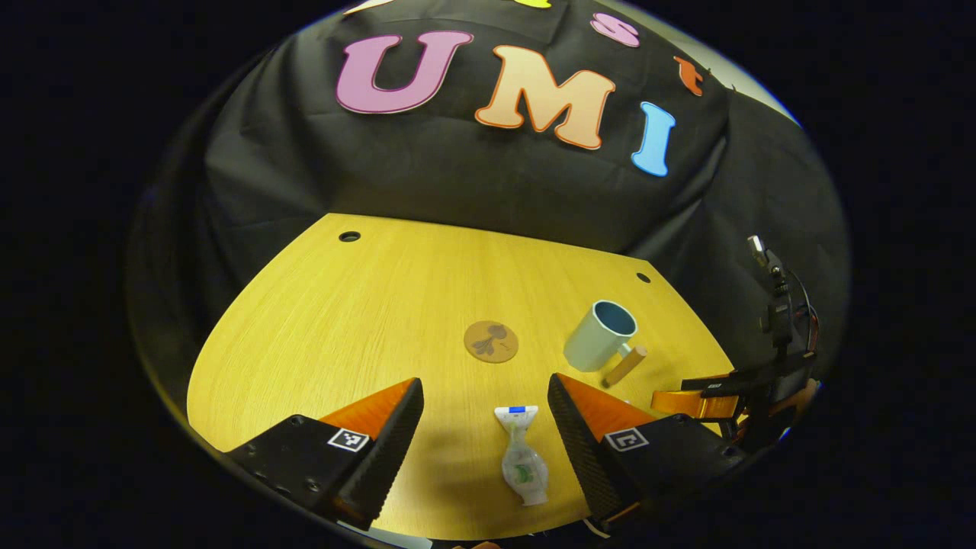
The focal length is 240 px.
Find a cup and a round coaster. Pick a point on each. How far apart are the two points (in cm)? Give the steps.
Cup: pixel (601, 335), depth: about 28.4 cm
Round coaster: pixel (491, 341), depth: about 34.8 cm
Offset across the image: about 14.2 cm
Depth offset = 34.8 - 28.4 = 6.4 cm
Distance = sqrt(offset across the image^2 + depth offset^2) = sqrt(14.2^2 + 6.4^2) = 15.6 cm
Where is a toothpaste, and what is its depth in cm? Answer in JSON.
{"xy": [520, 458], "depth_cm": 19.2}
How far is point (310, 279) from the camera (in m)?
0.360
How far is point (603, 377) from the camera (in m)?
0.325
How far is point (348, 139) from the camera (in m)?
0.425
